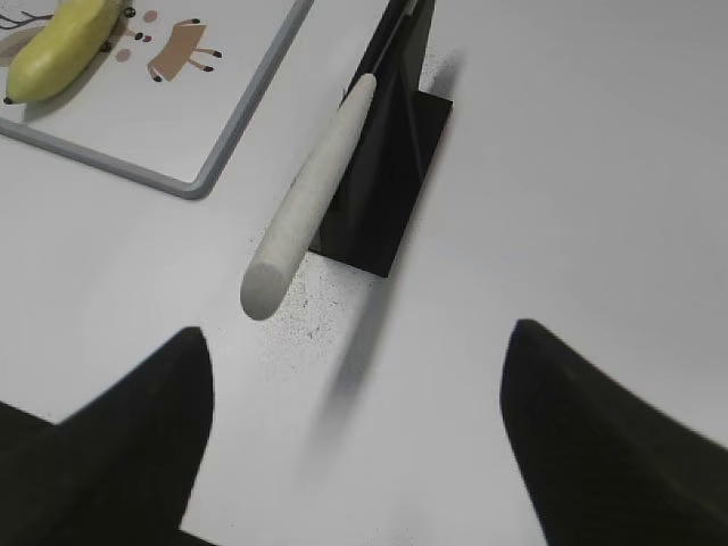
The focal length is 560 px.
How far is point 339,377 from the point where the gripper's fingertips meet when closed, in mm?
241

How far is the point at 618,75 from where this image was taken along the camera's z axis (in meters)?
0.452

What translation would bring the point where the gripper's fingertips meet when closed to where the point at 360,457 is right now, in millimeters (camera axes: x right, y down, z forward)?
(-3, 99, 216)

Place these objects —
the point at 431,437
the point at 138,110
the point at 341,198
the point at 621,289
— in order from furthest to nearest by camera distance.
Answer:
the point at 138,110
the point at 621,289
the point at 431,437
the point at 341,198

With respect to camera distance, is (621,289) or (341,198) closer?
(341,198)

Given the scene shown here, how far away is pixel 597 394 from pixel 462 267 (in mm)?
300

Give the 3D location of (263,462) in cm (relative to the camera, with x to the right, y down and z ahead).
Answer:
(-6.1, 12.6, 33.5)

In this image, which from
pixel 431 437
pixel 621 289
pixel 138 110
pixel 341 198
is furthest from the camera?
pixel 138 110

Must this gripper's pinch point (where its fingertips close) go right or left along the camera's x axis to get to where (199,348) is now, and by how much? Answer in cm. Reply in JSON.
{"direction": "left", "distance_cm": 3.1}

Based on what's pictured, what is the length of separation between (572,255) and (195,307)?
261 mm

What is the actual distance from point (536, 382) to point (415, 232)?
29.6cm

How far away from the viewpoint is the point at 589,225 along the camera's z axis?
402 millimetres

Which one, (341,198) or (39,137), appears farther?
(39,137)

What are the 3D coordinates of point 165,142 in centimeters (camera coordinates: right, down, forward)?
(-14.7, -8.0, 41.0)

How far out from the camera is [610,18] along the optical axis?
475mm

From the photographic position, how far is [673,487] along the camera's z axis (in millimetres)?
65

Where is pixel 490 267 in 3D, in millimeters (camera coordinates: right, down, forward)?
(86, 11, 387)

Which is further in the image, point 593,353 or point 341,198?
point 593,353

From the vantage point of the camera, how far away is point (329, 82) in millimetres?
444

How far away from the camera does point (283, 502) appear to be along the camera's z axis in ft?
1.072

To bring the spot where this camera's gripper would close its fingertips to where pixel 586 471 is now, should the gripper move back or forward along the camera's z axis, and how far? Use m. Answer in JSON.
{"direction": "back", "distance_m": 0.037}

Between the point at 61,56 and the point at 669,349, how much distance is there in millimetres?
465

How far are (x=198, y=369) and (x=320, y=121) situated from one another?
13.58 inches

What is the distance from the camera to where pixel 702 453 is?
0.073 metres

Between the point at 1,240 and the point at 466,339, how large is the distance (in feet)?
1.050

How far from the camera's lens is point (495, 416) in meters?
0.350

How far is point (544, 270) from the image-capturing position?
38.8 centimetres
